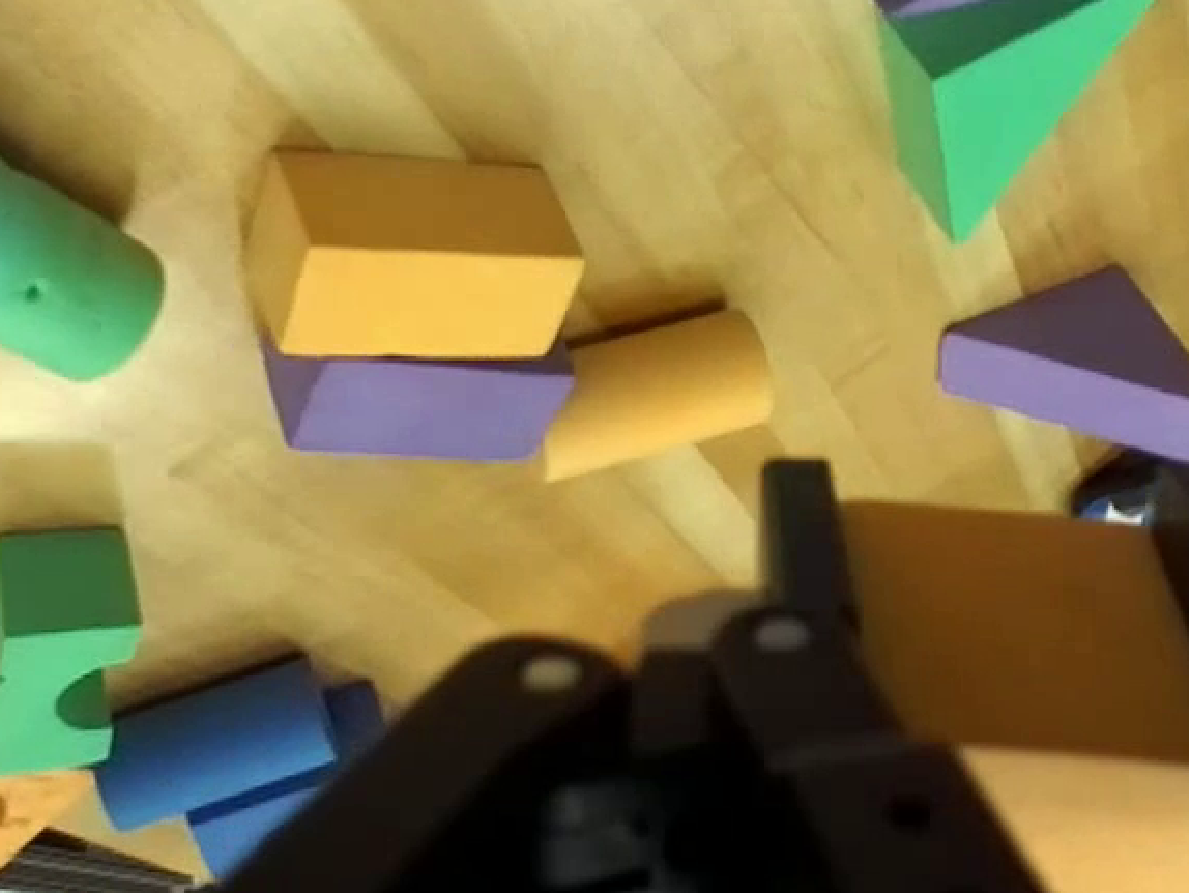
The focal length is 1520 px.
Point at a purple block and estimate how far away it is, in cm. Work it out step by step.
Position in the image: (1076, 359)
Endpoints: (1073, 429), (1120, 270)
Size in the image = √((1120 − 1073)² + (429 − 270)²) = 166 px
Actual size ≈ 6.5 cm
Depth = focal length × actual size ÷ size in the image = 1520 × 6.5 ÷ 166 = 59.5 cm
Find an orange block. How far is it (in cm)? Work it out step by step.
Position in the image: (413, 262)
Endpoints: (245, 252), (580, 260)
Size in the image = √((580 − 245)² + (260 − 252)²) = 335 px
Actual size ≈ 8.7 cm
Depth = focal length × actual size ÷ size in the image = 1520 × 8.7 ÷ 335 = 39.5 cm
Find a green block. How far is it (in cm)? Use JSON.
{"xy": [63, 603], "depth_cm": 44.4}
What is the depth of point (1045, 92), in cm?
41.8
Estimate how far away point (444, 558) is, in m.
0.552
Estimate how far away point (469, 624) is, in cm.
59.2
